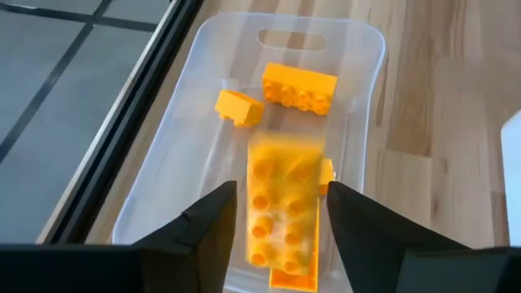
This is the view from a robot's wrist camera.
For the part of the tub at (163, 176) to be deleted by the crop, which half of the frame should be trimmed off, left or right?

left

If I pad the canvas so the tub at (163, 176) ends up centred, which side needs no padding, right or left?

right

